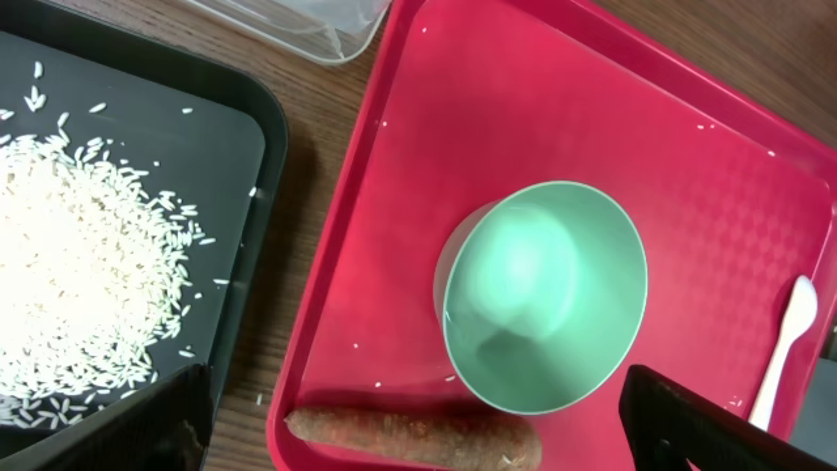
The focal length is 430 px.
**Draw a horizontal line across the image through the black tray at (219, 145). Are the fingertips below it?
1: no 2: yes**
2

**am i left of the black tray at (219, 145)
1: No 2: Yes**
1

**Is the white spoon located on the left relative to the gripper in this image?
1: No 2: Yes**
1

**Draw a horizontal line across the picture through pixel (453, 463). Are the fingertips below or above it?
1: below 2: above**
2

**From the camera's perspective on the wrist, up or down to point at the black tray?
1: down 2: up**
2

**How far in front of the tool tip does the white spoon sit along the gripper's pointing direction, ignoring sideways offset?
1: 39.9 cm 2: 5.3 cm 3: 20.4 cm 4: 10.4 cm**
3

